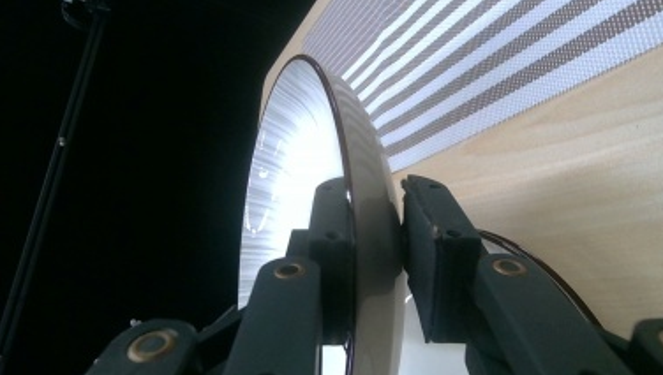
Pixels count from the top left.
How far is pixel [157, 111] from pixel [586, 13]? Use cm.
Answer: The segment joining pixel [157, 111] and pixel [586, 13] has a length of 146 centimetres.
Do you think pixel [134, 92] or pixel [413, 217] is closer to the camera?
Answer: Of pixel [134, 92] and pixel [413, 217], the one in front from the camera's view is pixel [413, 217].
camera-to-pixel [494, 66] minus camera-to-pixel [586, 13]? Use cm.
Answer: Seen from the camera, pixel [494, 66] lies further off than pixel [586, 13] by about 5 centimetres.
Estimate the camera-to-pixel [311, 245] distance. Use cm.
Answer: Pixel [311, 245] lies at roughly 8 centimetres from the camera.
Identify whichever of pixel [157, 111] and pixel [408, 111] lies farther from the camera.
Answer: Depth comparison of pixel [157, 111] and pixel [408, 111]: the farther is pixel [157, 111].
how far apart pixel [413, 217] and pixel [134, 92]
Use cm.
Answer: Pixel [413, 217] and pixel [134, 92] are 153 centimetres apart.
